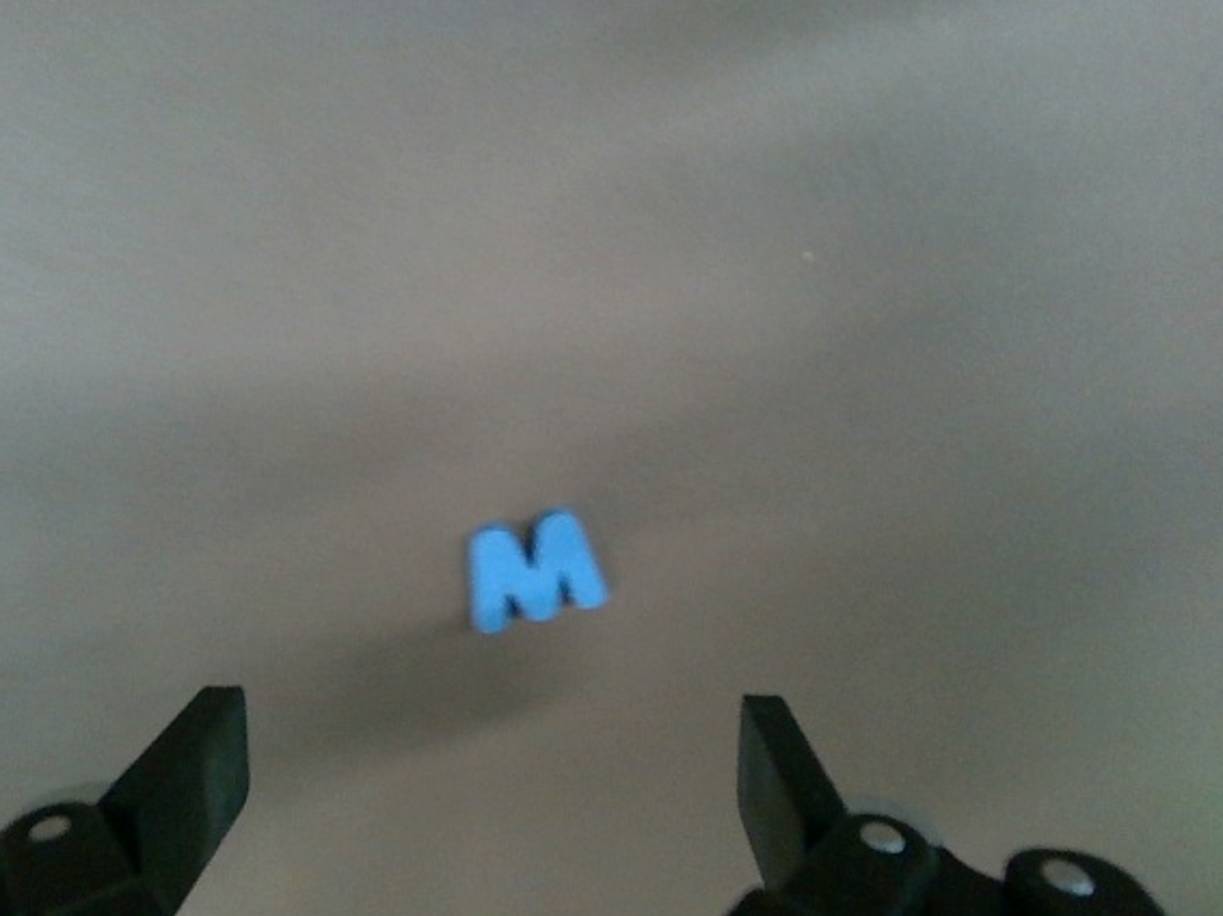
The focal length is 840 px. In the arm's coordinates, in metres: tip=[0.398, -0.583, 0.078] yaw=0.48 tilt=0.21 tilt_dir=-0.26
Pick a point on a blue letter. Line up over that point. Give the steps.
Blue letter: at (513, 582)
Going straight down, the gripper lands at: (469, 583)
Offset right in the picture: about 0.012 m
Offset up in the picture: about -0.001 m
Picture right, in the arm's axes = (cos(yaw), sin(yaw)) = (cos(0.48), sin(0.48)) = (0.887, 0.462)
Picture up, in the arm's axes = (-sin(yaw), cos(yaw)) = (-0.462, 0.887)
Move = offset right * picture right + offset up * picture up = 0.012 * (0.887, 0.462) + (-0.001) * (-0.462, 0.887) = (0.011, 0.005) m
Target = tip + move = (0.398, -0.583) + (0.011, 0.005) = (0.409, -0.578) m
Length of the move = sqrt(0.011^2 + 0.005^2) = 0.012 m
Lined up before the move (within 0.02 m)? 0.012 < 0.02, so yes
